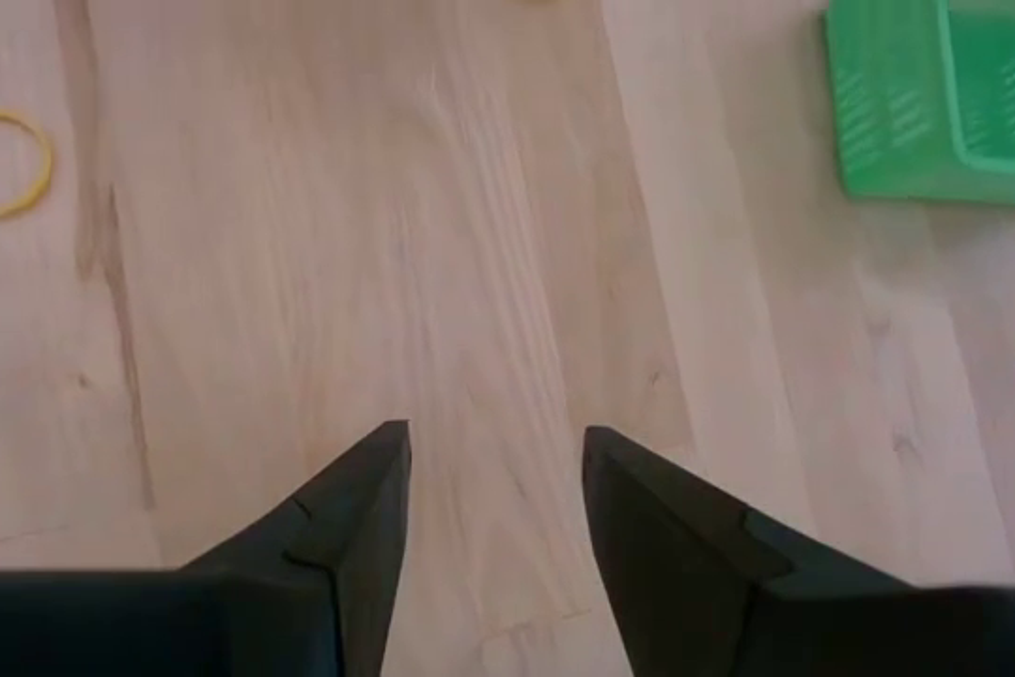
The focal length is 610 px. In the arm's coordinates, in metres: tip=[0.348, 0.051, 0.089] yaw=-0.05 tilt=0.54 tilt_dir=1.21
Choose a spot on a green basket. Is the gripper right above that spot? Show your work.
Green basket: pixel (936, 59)
Going straight down, the gripper lands at: (424, 440)
Gap right in the image ≈ 0.172 m
Gap up in the image ≈ 0.131 m
Image right, in the arm's axes = (cos(yaw), sin(yaw)) = (cos(-0.05), sin(-0.05)) = (0.999, -0.050)
Image up, in the arm's axes = (-sin(yaw), cos(yaw)) = (0.050, 0.999)
Move = gap right · image right + gap up · image up = 0.172 · (0.999, -0.050) + 0.131 · (0.050, 0.999) = (0.178, 0.122) m
Goal = tip + move = (0.348, 0.051) + (0.178, 0.122) = (0.526, 0.173) m
Length of the move = √(0.178² + 0.122²) = 0.216 m
Lined up (within 0.02 m)? 0.216 ≥ 0.02, so no
